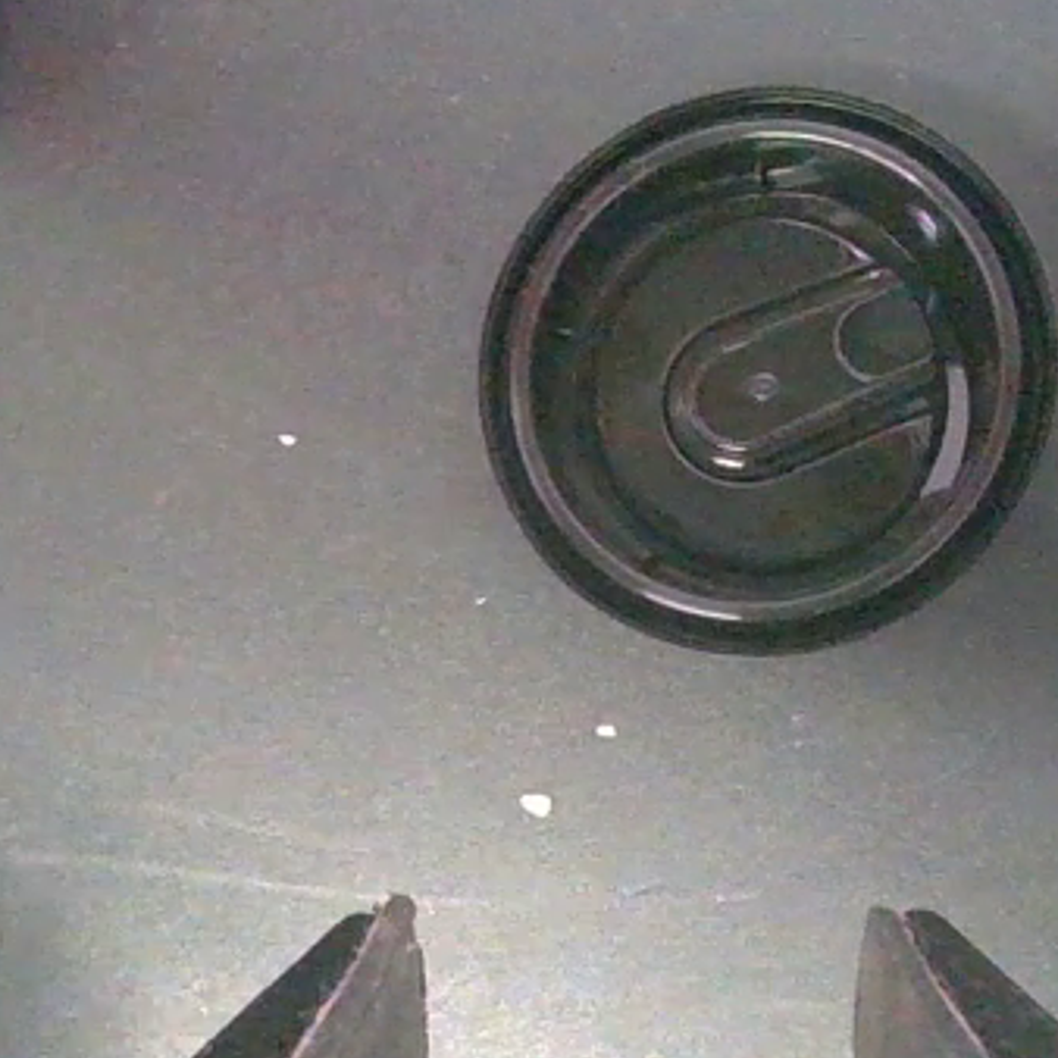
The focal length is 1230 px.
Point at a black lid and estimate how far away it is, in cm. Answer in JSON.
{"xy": [768, 367], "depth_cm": 20.5}
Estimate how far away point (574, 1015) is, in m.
0.205
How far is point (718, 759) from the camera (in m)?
0.206
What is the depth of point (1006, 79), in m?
0.211
